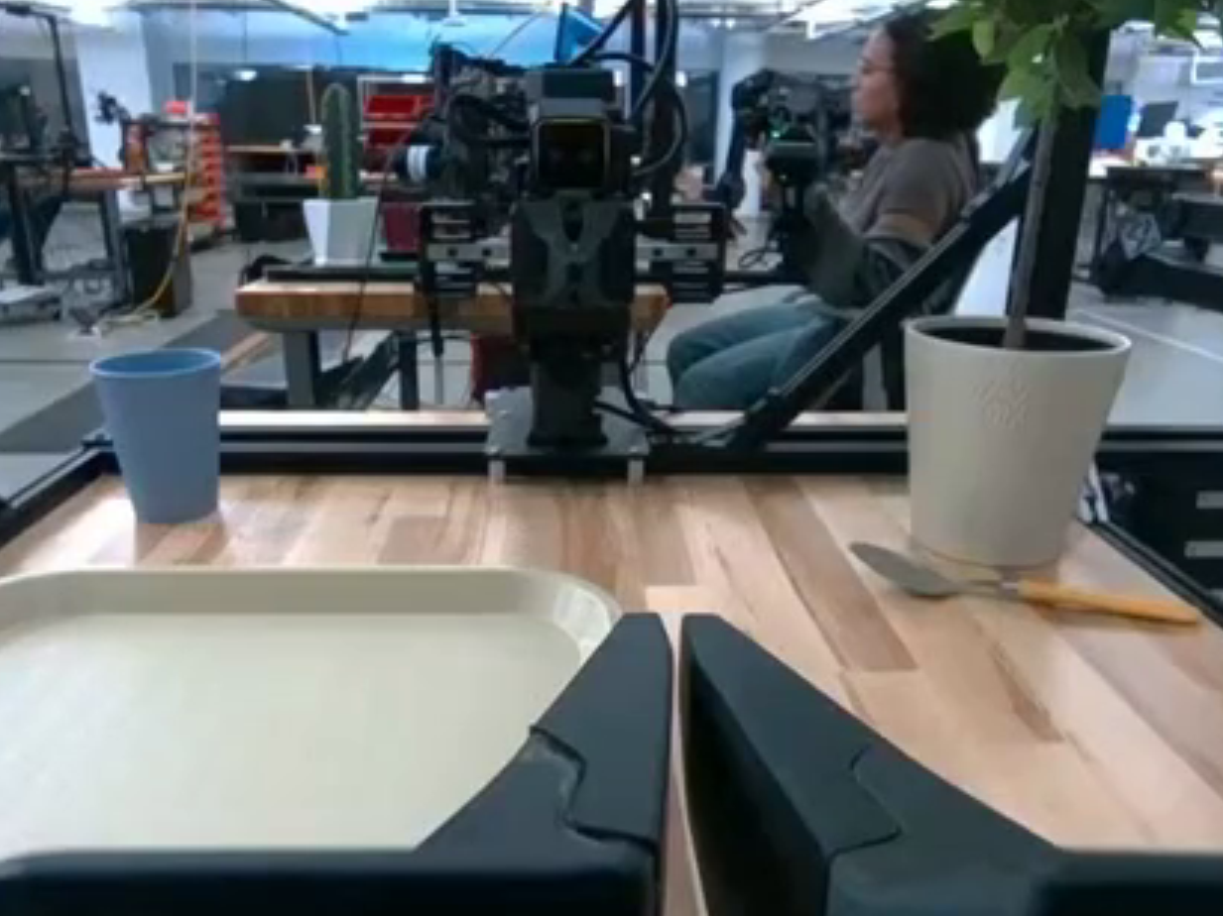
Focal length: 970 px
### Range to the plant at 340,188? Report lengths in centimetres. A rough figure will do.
approx. 188 centimetres

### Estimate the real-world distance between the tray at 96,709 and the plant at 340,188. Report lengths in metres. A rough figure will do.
approx. 1.62 metres

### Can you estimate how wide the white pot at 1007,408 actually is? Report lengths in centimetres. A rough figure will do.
approx. 11 centimetres

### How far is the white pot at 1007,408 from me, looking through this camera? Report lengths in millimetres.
approx. 567 millimetres

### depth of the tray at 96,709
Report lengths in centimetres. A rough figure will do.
approx. 45 centimetres

